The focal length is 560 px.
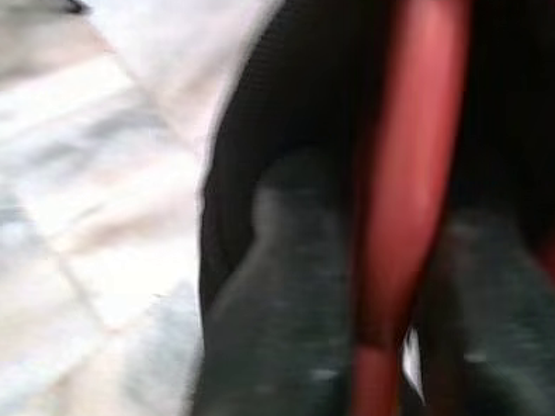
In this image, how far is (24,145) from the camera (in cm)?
102.0

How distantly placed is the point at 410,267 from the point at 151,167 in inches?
37.07

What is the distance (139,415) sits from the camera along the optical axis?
81.4cm

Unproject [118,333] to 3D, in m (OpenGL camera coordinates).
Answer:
(-0.228, -0.181, -0.865)

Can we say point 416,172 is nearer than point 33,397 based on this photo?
Yes

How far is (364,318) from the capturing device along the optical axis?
76 millimetres

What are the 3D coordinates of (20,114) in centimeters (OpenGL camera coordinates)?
(-46.0, 16.9, -105.3)

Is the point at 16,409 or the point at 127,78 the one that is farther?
the point at 127,78

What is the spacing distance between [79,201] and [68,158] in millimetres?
90

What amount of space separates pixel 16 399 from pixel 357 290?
87.5 centimetres

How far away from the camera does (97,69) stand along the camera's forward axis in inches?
42.96

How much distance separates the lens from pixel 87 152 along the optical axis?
3.299 feet

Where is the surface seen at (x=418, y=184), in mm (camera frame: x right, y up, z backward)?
(18, 3, -72)

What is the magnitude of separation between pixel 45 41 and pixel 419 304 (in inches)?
47.68

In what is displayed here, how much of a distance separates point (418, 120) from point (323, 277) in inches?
0.93

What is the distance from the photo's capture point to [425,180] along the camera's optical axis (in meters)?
0.072

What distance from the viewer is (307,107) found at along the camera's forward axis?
0.300 ft

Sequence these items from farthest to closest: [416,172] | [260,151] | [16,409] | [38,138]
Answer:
1. [38,138]
2. [16,409]
3. [260,151]
4. [416,172]

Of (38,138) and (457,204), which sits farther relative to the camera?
(38,138)

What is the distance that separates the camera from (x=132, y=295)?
35.01 inches

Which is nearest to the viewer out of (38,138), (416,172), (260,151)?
(416,172)

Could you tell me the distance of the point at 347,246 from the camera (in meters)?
0.073

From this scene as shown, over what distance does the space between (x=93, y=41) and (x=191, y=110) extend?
0.273 metres
